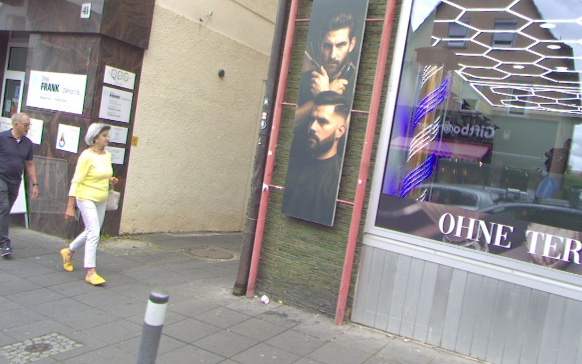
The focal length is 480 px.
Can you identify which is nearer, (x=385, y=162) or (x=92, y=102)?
(x=385, y=162)

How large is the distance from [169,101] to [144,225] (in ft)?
6.48

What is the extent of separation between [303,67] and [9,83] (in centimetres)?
732

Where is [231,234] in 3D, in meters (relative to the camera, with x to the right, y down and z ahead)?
(-1.17, 0.99, 9.56)

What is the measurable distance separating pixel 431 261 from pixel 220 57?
595 centimetres

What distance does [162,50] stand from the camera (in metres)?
7.66

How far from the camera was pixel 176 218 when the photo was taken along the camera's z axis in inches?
332

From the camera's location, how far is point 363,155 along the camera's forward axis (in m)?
4.43

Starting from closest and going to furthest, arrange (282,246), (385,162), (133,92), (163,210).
(385,162) < (282,246) < (133,92) < (163,210)

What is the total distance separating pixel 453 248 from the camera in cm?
399

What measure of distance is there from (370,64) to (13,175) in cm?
454

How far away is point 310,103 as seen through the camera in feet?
15.3

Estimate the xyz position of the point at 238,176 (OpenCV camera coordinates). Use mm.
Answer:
(-1034, -115, 9646)

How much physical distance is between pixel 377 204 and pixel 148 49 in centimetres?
468

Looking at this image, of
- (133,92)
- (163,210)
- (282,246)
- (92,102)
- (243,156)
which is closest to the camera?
(282,246)

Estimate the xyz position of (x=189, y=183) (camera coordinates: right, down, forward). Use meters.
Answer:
(-1.77, 0.03, 8.59)

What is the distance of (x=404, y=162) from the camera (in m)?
4.69

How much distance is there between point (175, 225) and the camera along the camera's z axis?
333 inches

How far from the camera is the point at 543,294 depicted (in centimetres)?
362

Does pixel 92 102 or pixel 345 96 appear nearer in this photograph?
pixel 345 96

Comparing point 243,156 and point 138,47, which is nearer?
point 138,47

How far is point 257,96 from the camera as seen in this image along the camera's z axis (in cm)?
971

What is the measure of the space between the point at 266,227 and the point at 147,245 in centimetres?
301
